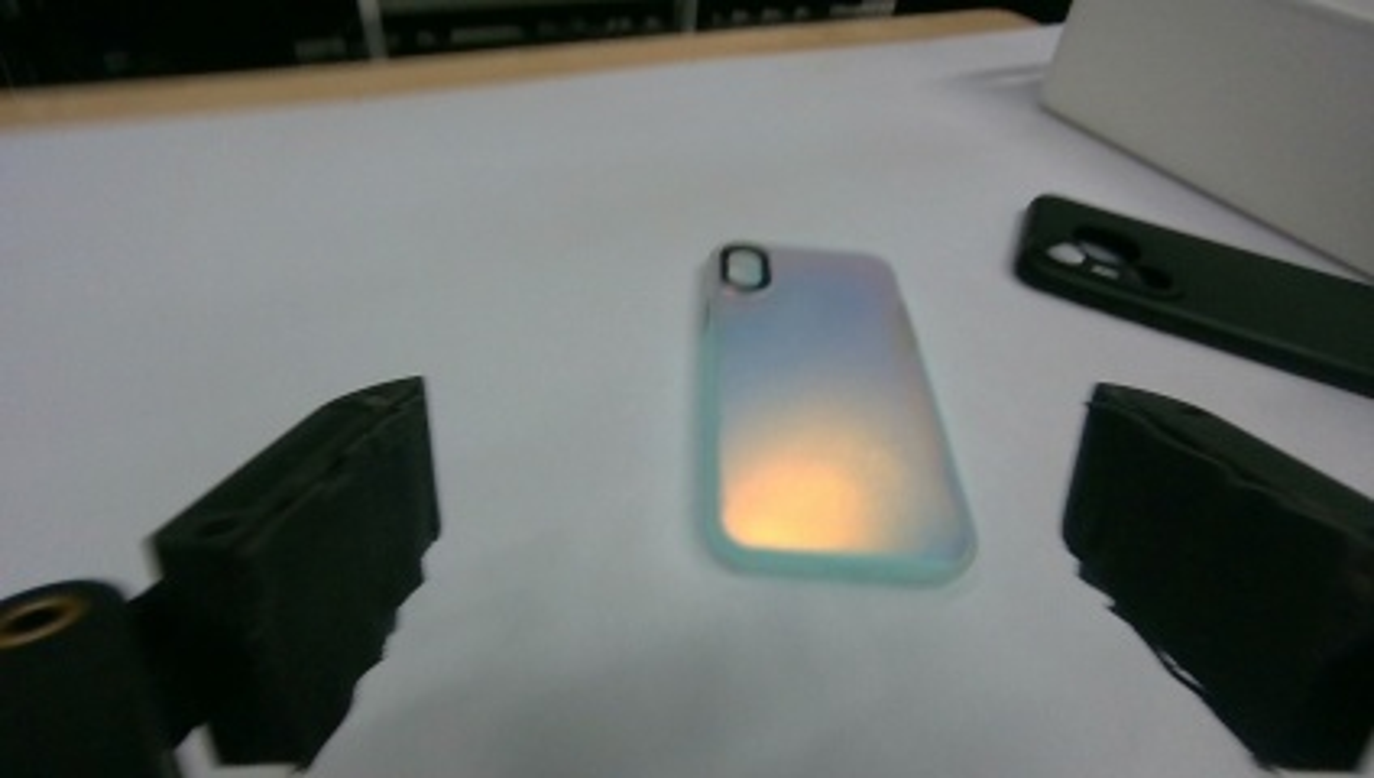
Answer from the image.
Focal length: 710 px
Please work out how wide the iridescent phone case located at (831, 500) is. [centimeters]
around 8.0 cm

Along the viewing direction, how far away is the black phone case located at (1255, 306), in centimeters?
around 28.7 cm

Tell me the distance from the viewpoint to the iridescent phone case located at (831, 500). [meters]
around 0.208 m

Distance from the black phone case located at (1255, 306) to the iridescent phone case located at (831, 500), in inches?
around 8.6 in

